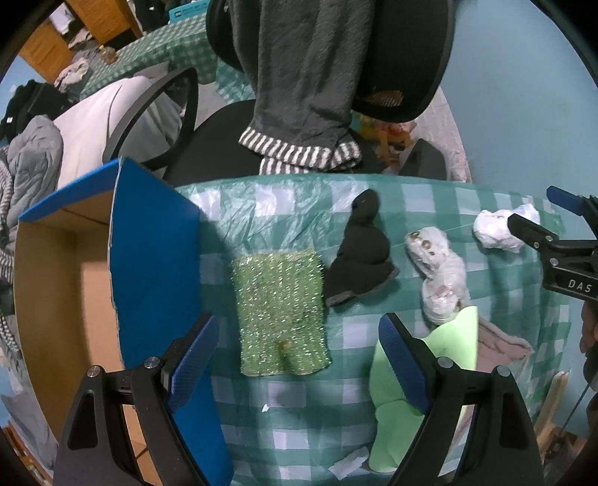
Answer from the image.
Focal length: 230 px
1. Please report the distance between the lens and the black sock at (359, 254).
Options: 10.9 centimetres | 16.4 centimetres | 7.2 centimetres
16.4 centimetres
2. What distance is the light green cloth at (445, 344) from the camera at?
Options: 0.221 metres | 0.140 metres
0.140 metres
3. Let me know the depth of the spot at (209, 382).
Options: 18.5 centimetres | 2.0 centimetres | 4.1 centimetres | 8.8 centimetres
18.5 centimetres
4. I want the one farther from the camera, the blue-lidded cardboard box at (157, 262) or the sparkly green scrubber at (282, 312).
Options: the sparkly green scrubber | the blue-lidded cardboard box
the sparkly green scrubber
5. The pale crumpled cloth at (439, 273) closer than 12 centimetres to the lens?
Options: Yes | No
No
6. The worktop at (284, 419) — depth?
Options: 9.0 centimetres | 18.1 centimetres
18.1 centimetres
